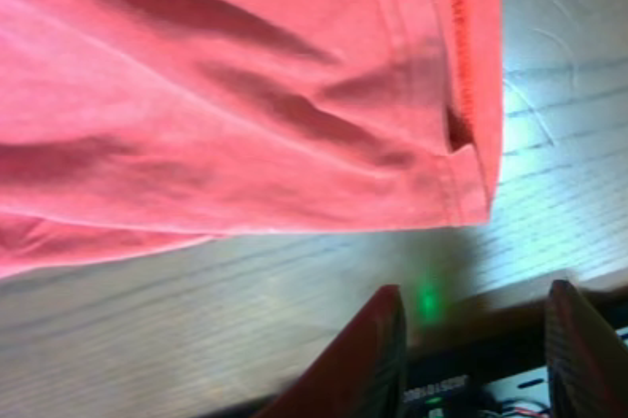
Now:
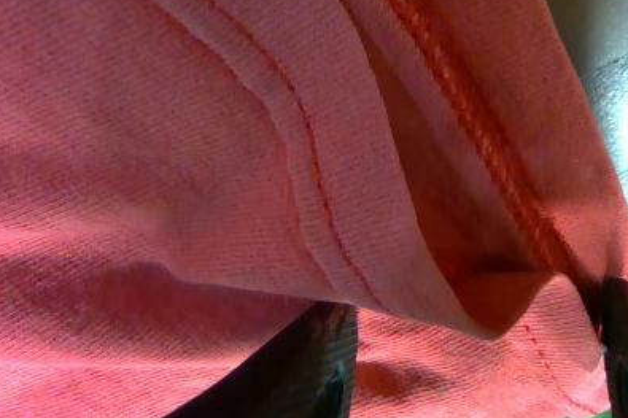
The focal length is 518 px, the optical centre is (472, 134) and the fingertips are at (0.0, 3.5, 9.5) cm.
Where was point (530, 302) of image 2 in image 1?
[459, 150]
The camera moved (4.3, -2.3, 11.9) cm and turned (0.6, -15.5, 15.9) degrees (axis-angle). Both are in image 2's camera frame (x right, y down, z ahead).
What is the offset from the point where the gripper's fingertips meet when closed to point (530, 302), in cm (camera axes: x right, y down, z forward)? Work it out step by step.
In image 1: (459, 150)
Lens distortion: small
With the camera's turn undone = (459, 150) rotated by (-0.6, 15.5, -15.9) degrees = (606, 139)
Shift in y = 139 - 302 = -163 px
Pixels from centre = 139 - 134 = 5 px
Depth = (focal length * move down - pixels from centre * move ahead) / shift = (518 * (-2.3) - 5 * 11.9) / (-163) = (-1191.4 - 59.5) / (-163) = -1250.9 / (-163) = 7.7 cm
Right of the camera = (x - centre x) * depth / focal length = (530 - 472) * 7.7 / 518 = 0.9 cm
Down from the camera = (y - centre y) * depth / focal length = (302 - 134) * 7.7 / 518 = 2.5 cm
Offset = (right, down, depth) - fingertips = (0.9, 2.5, 7.7) - (0.0, 3.5, 9.5) = (0.9, -1.0, -1.8) cm
Would the fingertips close on that exact spot? maybe
